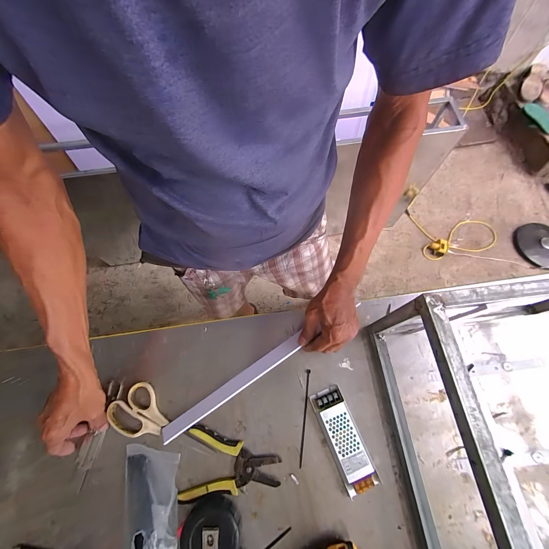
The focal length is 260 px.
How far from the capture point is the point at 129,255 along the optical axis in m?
1.379

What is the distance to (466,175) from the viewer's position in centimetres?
158.3

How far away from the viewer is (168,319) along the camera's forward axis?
50.43 inches

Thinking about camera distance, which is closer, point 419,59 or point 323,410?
point 419,59

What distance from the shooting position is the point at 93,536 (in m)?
0.379

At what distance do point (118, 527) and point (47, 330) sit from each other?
305 mm

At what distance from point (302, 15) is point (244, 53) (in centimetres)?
4.4

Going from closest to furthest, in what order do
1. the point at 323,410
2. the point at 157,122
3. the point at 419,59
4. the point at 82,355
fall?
the point at 157,122
the point at 419,59
the point at 82,355
the point at 323,410

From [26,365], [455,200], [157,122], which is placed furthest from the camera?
[455,200]

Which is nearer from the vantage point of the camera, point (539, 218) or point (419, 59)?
point (419, 59)

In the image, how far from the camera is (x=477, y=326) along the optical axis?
19.63 inches

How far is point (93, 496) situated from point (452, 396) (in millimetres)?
523

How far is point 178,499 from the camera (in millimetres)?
386

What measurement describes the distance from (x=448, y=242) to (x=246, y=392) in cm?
139.6

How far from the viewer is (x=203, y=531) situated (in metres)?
0.352

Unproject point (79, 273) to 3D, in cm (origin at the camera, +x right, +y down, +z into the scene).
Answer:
(-26.8, -0.1, 35.7)

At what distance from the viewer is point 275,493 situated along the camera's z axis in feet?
1.305

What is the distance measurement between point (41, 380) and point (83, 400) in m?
0.208

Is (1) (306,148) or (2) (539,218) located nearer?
(1) (306,148)

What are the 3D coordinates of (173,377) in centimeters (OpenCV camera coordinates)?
(-18.0, 18.2, 46.2)

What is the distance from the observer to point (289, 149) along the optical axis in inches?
10.98

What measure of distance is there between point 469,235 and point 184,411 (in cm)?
166.0

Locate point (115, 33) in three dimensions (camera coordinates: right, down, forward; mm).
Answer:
(-88, -134, 144)
